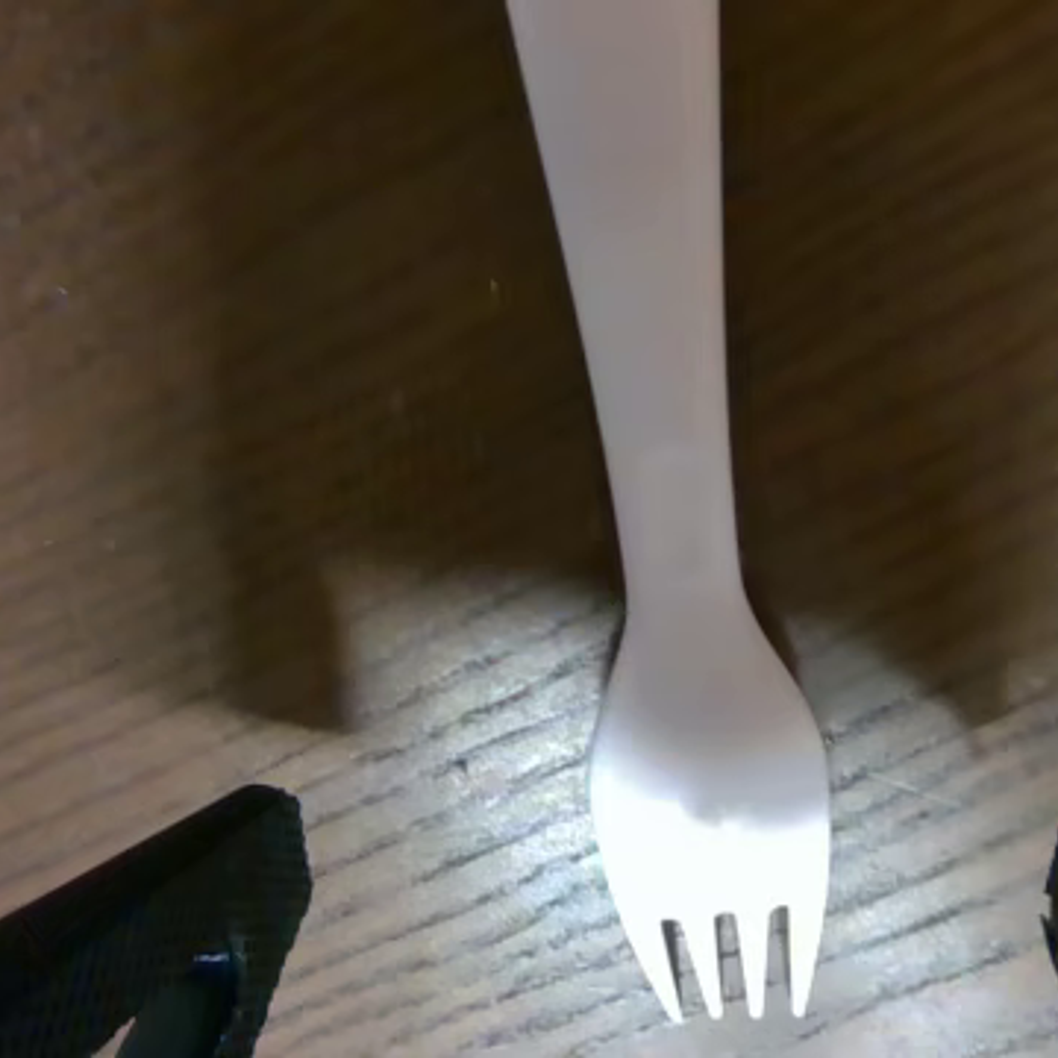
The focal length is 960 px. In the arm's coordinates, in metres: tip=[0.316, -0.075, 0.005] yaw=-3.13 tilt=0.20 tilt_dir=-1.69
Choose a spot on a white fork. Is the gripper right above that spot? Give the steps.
White fork: pixel (709, 768)
Where the gripper would land: (665, 793)
Offset right in the picture ≈ 0.005 m
Offset up in the picture ≈ 0.003 m
Picture right, in the arm's axes = (cos(yaw), sin(yaw)) = (cos(-3.13), sin(-3.13)) = (-1.000, -0.012)
Picture up, in the arm's axes = (-sin(yaw), cos(yaw)) = (0.012, -1.000)
Move = offset right × picture right + offset up × picture up = 0.005 × (-1.000, -0.012) + 0.003 × (0.012, -1.000) = (-0.005, -0.003) m
Goal = tip + move = (0.316, -0.075) + (-0.005, -0.003) = (0.311, -0.078) m
Distance to move = √((-0.005)² + (-0.003)²) = 0.006 m
Lined up (within 0.02 m)? 0.006 < 0.02, so yes
